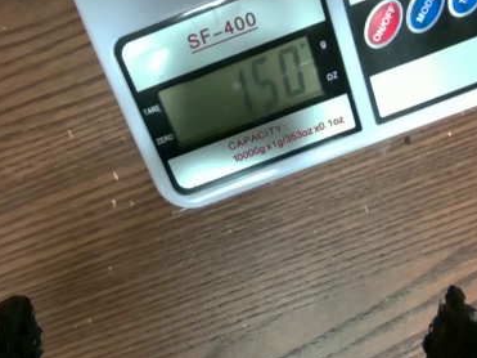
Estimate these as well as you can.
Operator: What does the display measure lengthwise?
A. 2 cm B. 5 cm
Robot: B. 5 cm
